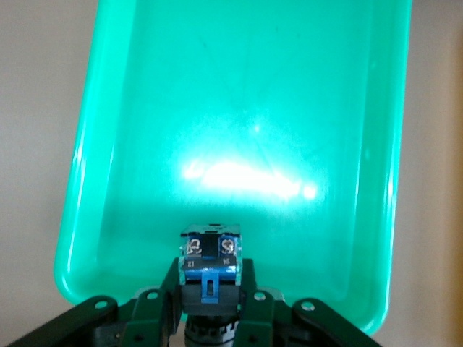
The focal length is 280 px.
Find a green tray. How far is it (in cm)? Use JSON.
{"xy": [249, 113], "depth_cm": 24.3}
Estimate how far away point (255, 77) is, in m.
0.24
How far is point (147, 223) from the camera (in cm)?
23.5
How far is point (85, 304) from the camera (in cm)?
10.9
